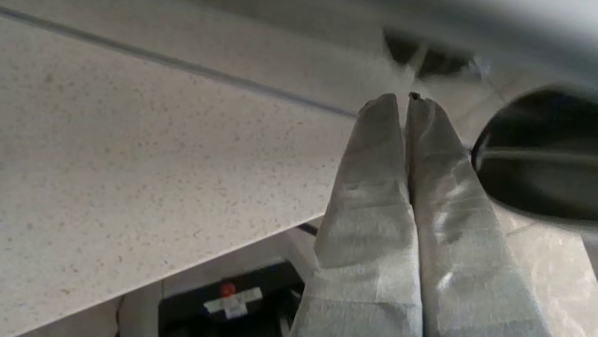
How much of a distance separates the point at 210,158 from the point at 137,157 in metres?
0.049

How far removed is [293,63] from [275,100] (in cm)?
2.9

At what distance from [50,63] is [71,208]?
0.098 m

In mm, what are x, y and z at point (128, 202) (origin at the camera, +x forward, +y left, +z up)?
(343, 114, -22)

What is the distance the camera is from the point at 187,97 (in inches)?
13.29

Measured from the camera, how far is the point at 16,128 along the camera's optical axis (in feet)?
1.119

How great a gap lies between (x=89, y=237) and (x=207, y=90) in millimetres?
128

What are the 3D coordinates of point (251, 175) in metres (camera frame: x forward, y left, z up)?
(0.339, 0.032, -0.004)

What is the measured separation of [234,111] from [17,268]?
17.9cm

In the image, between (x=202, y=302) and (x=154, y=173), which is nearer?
(x=154, y=173)

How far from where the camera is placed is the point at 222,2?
332mm

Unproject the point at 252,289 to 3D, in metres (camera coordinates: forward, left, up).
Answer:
(1.025, 0.092, -0.247)

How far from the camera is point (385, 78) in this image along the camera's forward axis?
13.08 inches

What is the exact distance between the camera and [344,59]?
1.091ft

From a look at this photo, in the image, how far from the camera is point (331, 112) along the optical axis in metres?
0.335

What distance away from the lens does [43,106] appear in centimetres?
34.0

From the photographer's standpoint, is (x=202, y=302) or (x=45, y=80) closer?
(x=45, y=80)

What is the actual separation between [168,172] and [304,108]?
10.2 centimetres

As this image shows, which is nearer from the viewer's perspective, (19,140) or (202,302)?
(19,140)

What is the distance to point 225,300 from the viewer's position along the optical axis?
1.031m

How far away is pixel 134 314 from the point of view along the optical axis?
1021 millimetres
